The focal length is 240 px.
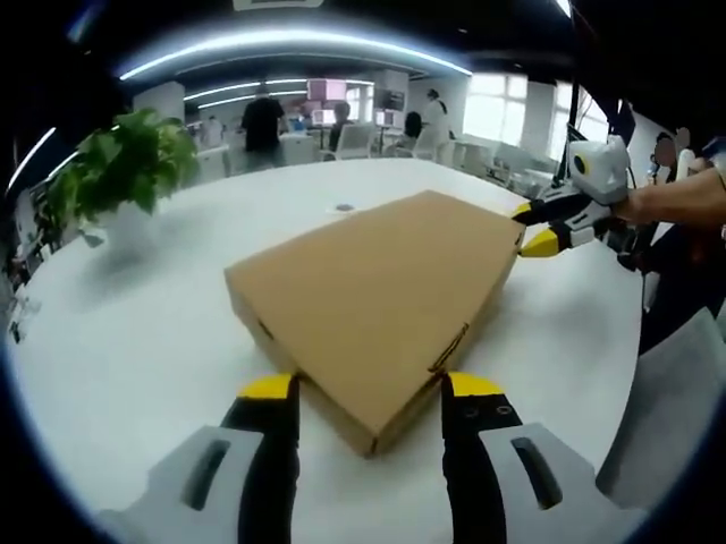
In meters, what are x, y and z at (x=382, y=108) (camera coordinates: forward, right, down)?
(3.202, 0.178, -2.587)

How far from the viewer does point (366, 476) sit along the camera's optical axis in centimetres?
12.1

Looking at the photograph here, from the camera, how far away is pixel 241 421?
0.065m

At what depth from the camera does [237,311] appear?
154 millimetres

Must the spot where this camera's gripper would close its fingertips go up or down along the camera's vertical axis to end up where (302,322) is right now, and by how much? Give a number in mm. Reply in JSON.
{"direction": "up", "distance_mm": 24}

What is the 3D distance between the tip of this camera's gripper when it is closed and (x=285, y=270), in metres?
0.078

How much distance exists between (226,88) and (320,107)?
300.9 centimetres

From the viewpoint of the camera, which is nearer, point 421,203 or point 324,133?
point 421,203

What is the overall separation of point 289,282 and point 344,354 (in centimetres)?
6.1

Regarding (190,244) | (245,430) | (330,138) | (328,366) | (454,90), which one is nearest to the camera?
(245,430)

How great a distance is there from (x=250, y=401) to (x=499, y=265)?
0.612 feet

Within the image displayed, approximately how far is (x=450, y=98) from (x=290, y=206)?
19.325 ft

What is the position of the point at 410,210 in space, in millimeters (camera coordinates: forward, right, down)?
(242, 40, -62)

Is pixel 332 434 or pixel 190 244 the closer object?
pixel 332 434

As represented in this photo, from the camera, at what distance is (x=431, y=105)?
291.4cm

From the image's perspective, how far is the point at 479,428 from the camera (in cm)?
6.2

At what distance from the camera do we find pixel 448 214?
0.247 m

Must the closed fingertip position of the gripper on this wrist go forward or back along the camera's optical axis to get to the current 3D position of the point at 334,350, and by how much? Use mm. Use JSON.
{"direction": "back", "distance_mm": 19}

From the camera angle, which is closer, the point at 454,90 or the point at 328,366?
the point at 328,366

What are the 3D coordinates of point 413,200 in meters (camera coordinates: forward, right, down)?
(0.275, 0.050, -0.084)

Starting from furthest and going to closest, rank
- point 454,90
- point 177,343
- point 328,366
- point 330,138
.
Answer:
point 454,90 → point 330,138 → point 177,343 → point 328,366

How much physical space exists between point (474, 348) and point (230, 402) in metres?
0.236

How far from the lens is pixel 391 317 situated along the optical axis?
124 mm

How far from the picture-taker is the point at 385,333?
0.116 metres

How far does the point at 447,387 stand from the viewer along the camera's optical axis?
97 millimetres

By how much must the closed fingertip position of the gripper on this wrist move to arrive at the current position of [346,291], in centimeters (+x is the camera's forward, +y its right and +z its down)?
(1.3, -1.2, -3.8)

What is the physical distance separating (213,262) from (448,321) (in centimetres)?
35.5
